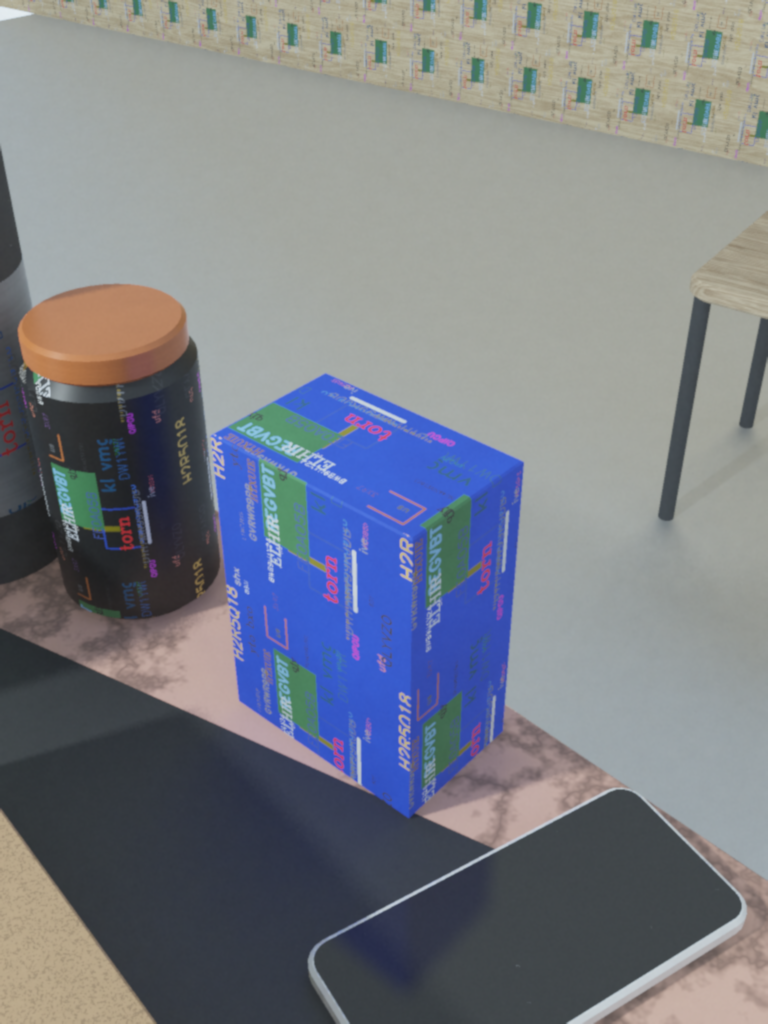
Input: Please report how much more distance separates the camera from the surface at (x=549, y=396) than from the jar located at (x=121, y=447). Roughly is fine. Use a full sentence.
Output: Subtracting the depth of the jar located at (x=121, y=447) from that of the surface at (x=549, y=396) gives 195 cm.
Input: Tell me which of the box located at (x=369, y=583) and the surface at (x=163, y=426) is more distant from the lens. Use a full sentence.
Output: Of the two, the box located at (x=369, y=583) and the surface at (x=163, y=426), the farther is the surface at (x=163, y=426).
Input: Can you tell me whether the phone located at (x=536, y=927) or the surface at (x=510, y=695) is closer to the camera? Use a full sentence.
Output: Comparing the phone located at (x=536, y=927) with the surface at (x=510, y=695), the nearer to the camera is the phone located at (x=536, y=927).
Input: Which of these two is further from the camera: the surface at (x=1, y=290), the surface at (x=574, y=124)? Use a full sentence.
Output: When the surface at (x=1, y=290) and the surface at (x=574, y=124) are compared by camera distance, the farther is the surface at (x=574, y=124).
